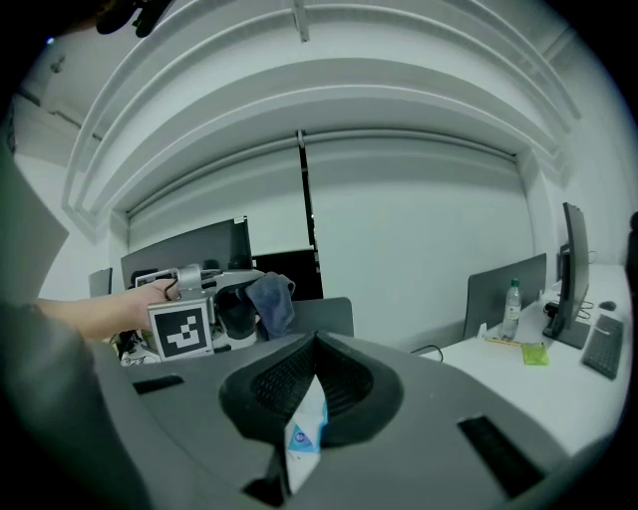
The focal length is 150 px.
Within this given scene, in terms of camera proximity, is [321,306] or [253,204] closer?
[321,306]

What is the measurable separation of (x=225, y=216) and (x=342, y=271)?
0.666 meters

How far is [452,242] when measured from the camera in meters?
0.610

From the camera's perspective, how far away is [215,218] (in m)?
0.722

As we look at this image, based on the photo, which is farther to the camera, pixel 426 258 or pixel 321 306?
pixel 426 258

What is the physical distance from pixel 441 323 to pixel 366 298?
1.458 feet

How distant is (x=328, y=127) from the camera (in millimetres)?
629

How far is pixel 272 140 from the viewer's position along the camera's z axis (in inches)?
26.24

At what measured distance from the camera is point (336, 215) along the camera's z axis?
663 mm

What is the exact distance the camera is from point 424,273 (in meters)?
0.626

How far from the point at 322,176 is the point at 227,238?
56.8 cm

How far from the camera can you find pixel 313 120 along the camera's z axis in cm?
57.0

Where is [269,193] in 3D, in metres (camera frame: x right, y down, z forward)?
(-0.244, -0.318, 0.695)

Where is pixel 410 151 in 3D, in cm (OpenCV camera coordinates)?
(48.2, -55.9, 62.6)

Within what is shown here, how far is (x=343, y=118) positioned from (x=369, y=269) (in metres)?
0.738

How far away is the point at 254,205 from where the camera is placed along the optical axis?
70.2cm

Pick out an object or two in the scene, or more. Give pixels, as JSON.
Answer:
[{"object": "thin white-and-blue packet", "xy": [304, 433]}, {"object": "hanging cloth", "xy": [270, 300]}]

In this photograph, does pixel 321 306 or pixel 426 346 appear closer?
pixel 321 306
